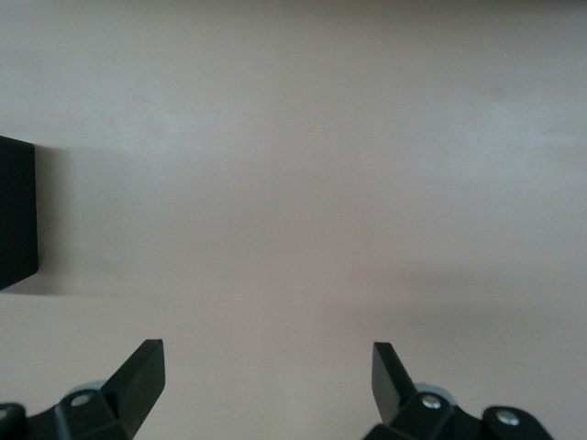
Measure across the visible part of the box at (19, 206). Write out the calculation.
Physical span: about 22.0 cm
Opposite edges: (19, 140), (19, 281)
Span in pixels = 281 - 140 = 141 px
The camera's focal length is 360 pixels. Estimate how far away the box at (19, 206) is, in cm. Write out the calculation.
Depth = focal length * physical span / span in pixels = 360 * 22.0 / 141 = 56.2 cm
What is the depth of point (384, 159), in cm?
57.5
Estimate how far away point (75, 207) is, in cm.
58.8
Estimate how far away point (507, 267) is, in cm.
59.4
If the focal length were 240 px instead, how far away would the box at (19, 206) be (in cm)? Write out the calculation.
Depth = focal length * physical span / span in pixels = 240 * 22.0 / 141 = 37.4 cm
